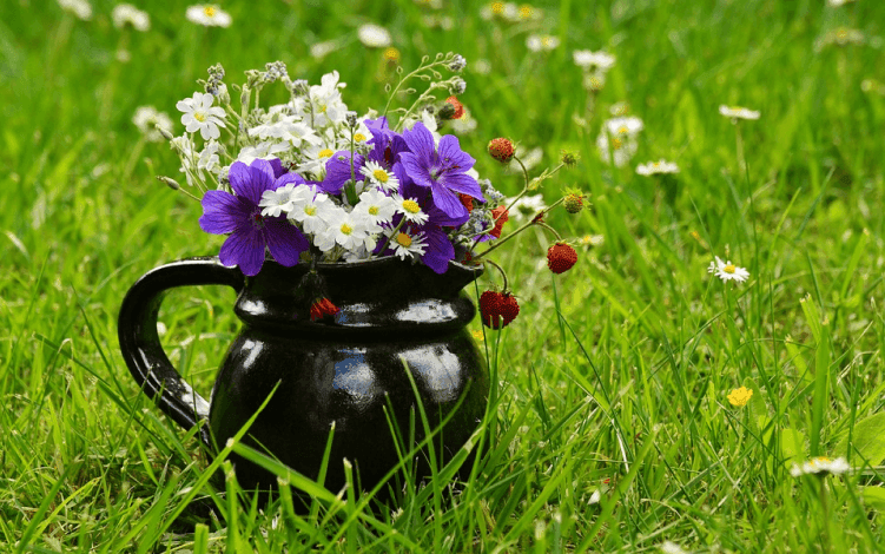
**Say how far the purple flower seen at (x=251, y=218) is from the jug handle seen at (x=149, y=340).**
4.0 inches

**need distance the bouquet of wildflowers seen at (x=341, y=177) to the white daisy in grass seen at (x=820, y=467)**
8.1 inches

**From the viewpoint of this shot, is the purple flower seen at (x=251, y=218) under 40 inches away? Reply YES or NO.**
YES

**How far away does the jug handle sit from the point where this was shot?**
24.1 inches

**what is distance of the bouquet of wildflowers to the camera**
21.5 inches

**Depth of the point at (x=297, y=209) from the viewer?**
20.7 inches

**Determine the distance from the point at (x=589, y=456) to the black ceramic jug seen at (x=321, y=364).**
5.1 inches

